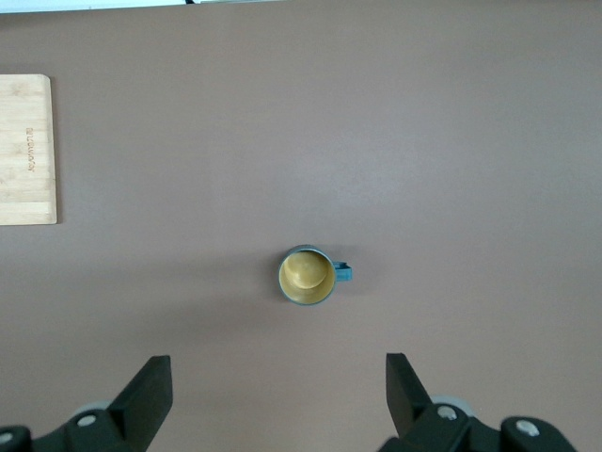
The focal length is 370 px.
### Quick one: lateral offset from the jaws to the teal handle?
7.4 cm to the right

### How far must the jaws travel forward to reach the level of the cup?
42.4 cm

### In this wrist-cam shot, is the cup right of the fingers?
yes

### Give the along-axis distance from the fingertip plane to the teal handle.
37.1 cm

